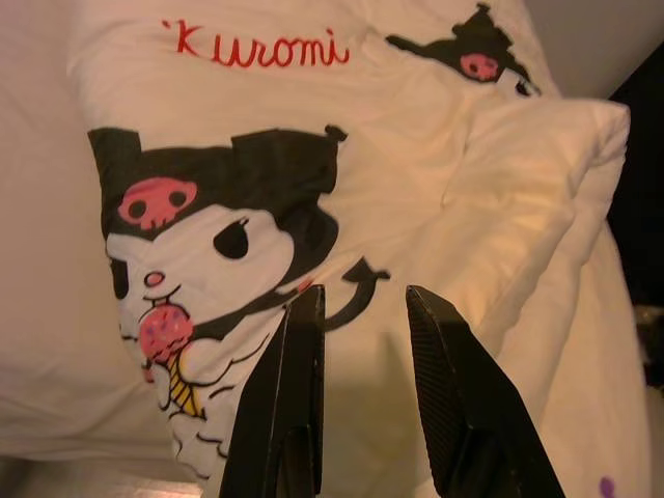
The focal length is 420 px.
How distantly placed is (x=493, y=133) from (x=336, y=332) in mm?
200

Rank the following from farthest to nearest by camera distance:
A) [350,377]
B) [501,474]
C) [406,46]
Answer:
[406,46] > [350,377] > [501,474]

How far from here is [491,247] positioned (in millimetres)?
234

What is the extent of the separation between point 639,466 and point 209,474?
0.851 ft

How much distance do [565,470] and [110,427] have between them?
283 millimetres

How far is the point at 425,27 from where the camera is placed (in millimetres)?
471

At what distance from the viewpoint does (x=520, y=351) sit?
22.2 cm

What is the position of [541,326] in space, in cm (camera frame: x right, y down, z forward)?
(11.8, 4.6, 23.9)

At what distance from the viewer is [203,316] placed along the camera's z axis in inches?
8.18

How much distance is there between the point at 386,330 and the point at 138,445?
0.215 meters

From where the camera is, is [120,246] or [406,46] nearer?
[120,246]

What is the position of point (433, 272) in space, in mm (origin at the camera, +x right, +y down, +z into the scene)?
(53, 14, 220)

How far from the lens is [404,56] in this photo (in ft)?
1.302

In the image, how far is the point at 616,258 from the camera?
1.100 ft

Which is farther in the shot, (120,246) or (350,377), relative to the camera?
(120,246)

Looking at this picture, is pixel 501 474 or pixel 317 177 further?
pixel 317 177

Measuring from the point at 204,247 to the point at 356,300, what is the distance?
8.6 cm

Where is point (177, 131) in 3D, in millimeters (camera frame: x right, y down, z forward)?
(-100, -73, 273)

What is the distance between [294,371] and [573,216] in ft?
0.814

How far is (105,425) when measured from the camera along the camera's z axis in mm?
285

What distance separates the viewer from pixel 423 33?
0.465m

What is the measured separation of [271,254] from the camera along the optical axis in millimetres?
225

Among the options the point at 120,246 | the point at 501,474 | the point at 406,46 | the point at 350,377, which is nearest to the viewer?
the point at 501,474
